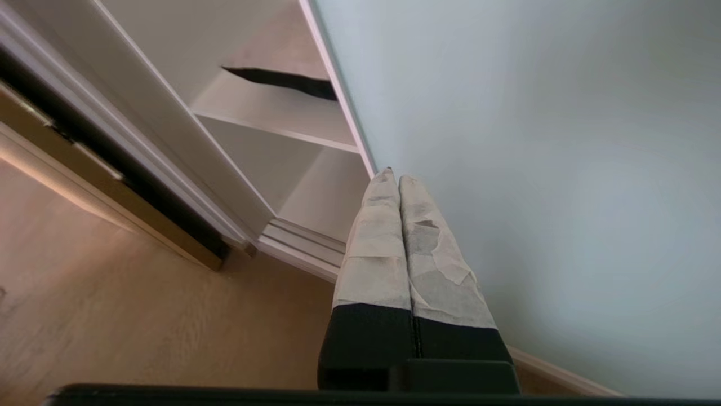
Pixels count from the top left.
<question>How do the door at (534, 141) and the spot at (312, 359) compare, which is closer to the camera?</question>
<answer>The door at (534, 141)</answer>
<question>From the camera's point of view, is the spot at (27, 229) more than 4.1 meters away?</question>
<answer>Nope</answer>
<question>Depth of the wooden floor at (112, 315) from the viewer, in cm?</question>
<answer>124.0 centimeters</answer>
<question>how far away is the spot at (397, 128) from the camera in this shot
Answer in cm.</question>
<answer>43.0 centimeters</answer>
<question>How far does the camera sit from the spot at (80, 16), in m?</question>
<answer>0.607 meters</answer>
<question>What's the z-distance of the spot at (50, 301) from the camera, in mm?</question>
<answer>1364 millimeters</answer>
